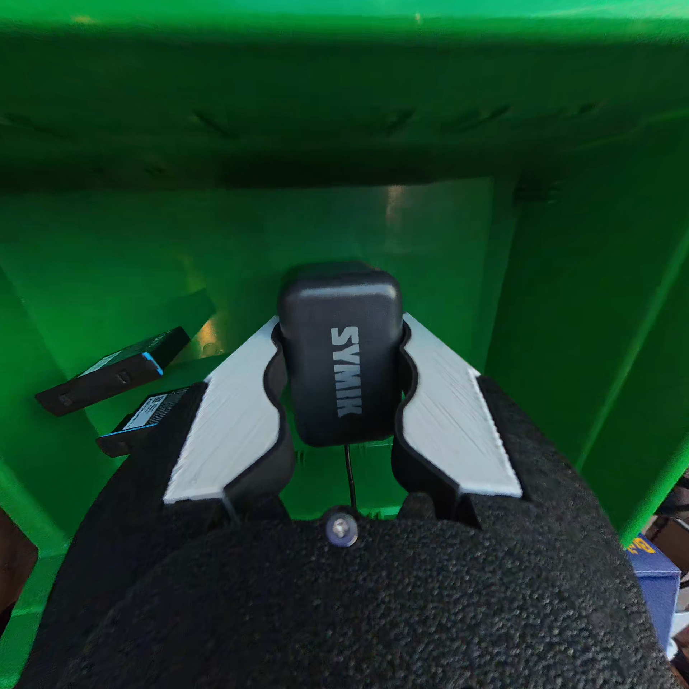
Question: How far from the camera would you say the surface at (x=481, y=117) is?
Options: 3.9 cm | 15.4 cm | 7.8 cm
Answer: 7.8 cm

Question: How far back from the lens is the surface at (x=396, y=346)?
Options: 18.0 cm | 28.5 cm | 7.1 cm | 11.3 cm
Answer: 11.3 cm

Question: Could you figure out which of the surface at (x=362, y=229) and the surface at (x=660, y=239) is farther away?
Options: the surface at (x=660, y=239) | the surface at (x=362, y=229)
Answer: the surface at (x=362, y=229)

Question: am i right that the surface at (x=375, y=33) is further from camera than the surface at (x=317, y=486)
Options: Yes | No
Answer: No

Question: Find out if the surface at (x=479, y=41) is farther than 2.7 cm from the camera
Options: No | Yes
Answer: Yes

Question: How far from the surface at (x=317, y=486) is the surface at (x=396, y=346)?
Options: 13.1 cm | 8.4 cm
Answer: 13.1 cm

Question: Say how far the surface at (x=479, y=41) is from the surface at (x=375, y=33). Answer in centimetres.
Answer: 1.7 cm

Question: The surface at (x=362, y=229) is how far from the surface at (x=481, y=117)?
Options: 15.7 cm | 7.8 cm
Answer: 7.8 cm

